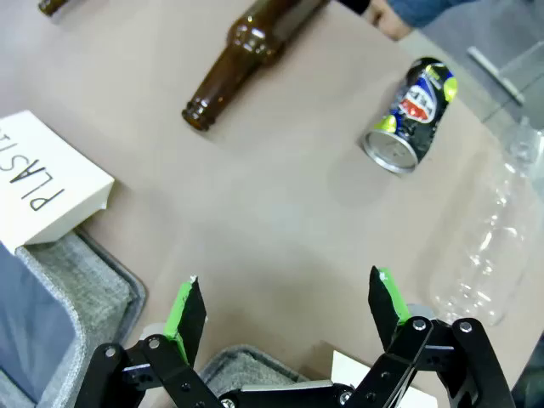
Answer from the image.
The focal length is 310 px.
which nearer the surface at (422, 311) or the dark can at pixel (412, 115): The surface at (422, 311).
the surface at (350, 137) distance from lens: 27.1 centimeters.
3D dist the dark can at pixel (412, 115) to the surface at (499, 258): 20.3 centimeters.
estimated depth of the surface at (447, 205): 27.8 centimeters.
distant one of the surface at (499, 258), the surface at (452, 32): The surface at (452, 32).
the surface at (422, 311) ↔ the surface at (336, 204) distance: 16.4 centimeters.
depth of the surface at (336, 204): 26.3 centimeters.
